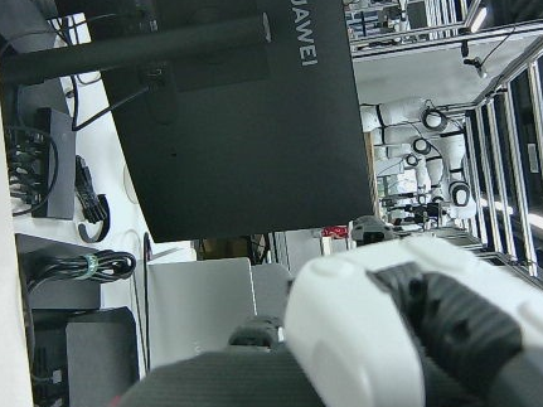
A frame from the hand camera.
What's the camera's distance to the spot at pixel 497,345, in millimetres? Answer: 85 millimetres.
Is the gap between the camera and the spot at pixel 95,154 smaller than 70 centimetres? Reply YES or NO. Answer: NO.
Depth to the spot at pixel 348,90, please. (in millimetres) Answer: 690 millimetres.
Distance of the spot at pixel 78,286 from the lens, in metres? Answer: 0.771 metres.
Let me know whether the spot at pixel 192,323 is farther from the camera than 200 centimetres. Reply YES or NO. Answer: NO.
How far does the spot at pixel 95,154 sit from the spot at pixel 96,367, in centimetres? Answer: 33.1 centimetres.
